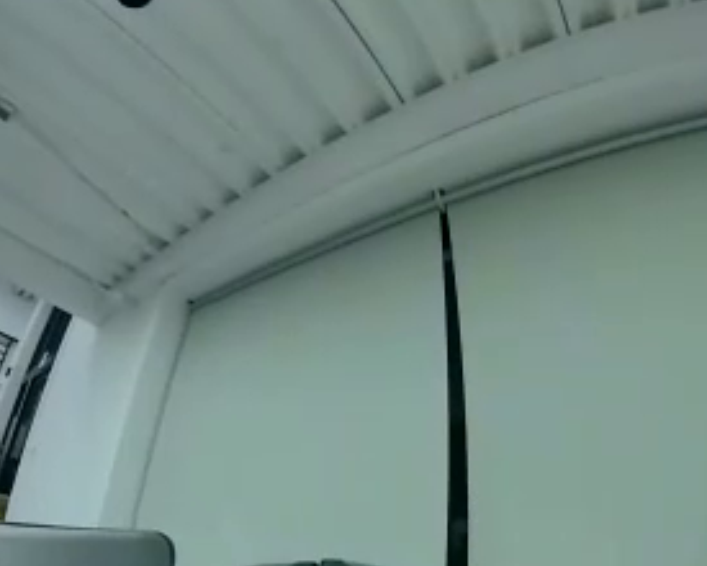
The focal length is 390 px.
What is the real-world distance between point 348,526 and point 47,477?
8.683 feet

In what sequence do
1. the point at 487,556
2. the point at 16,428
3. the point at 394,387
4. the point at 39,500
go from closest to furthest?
1. the point at 487,556
2. the point at 394,387
3. the point at 39,500
4. the point at 16,428

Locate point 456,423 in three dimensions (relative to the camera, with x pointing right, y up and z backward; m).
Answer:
(0.319, -0.414, -1.108)

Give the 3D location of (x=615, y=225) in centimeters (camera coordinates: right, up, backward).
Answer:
(84.9, 21.7, -117.5)

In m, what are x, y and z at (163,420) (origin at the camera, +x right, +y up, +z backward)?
(-1.102, -0.763, -1.976)

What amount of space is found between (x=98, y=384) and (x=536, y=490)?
2.722 m

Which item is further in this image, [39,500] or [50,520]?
[39,500]

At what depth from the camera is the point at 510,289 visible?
50.33 inches

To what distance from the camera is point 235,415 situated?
165.1 cm

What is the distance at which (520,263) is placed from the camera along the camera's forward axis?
1.307 metres

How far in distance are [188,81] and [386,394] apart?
1.575 metres

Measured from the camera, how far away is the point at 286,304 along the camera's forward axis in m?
1.891

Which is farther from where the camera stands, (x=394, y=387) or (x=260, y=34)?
(x=260, y=34)

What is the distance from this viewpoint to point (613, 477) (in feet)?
2.606

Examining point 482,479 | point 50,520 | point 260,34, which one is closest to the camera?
point 482,479

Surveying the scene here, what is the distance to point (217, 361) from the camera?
196.8cm

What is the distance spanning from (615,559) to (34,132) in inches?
117.18

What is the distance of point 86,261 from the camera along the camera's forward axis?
2689 mm

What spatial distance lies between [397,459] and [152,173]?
1.959 m

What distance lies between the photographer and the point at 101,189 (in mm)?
2109

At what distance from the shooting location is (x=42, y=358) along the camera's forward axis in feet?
17.772

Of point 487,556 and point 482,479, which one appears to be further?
point 482,479

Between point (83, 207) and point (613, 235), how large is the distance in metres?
2.784
